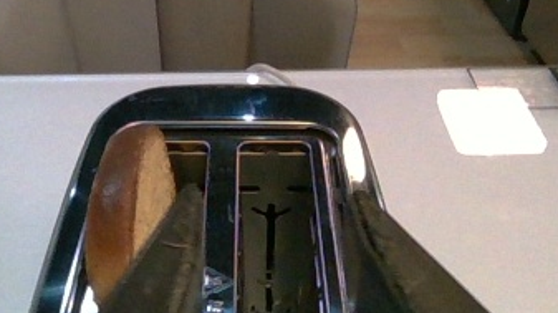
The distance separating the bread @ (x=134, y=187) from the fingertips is 16.2 centimetres.
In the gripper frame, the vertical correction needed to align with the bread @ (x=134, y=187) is 10.0 centimetres down.
